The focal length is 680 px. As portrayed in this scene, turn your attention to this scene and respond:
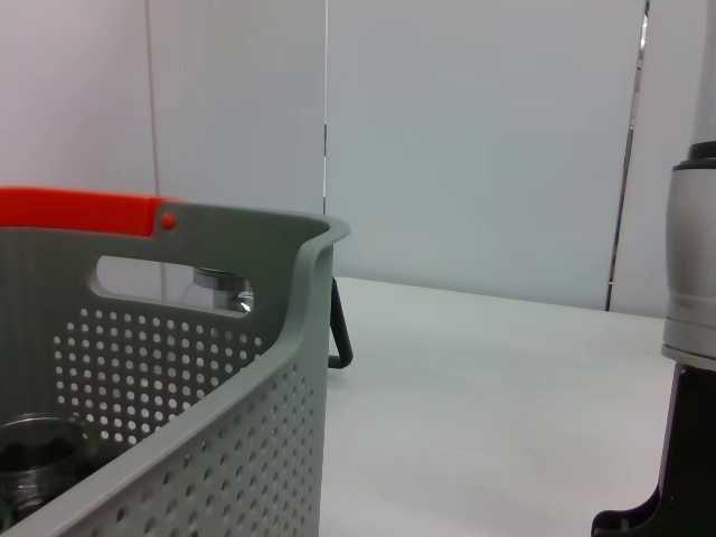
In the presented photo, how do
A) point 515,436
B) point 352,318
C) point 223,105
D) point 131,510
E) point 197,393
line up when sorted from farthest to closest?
point 352,318 → point 223,105 → point 515,436 → point 197,393 → point 131,510

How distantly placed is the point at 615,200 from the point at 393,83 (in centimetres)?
30.8

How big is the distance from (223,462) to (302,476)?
0.084 metres

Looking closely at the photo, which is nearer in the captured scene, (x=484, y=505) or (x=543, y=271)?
(x=484, y=505)

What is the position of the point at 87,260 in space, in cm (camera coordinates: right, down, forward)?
(-15.7, -0.7, 41.0)

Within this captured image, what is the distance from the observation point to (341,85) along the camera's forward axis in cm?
89.4

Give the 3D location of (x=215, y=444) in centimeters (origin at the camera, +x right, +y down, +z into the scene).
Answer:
(-4.5, 5.8, 23.0)

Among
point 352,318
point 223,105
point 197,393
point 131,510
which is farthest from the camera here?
point 352,318

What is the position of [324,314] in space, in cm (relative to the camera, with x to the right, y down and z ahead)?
(-1.2, 2.0, 32.4)

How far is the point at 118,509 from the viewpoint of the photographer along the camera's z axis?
188 mm

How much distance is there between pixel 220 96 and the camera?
2.191 ft

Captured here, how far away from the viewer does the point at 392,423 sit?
1.748 feet

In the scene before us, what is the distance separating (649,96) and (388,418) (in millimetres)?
493

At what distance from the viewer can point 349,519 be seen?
0.415 meters

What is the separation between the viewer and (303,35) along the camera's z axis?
82.2 cm

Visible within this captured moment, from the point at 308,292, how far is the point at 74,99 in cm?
31.7

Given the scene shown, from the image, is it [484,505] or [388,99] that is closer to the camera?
[484,505]

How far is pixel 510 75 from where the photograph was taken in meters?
0.818

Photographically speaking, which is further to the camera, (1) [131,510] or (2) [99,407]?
(2) [99,407]

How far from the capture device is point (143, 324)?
1.338ft

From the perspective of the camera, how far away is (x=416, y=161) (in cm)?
88.4

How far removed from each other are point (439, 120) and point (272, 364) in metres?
0.665

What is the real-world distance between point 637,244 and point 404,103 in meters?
0.331
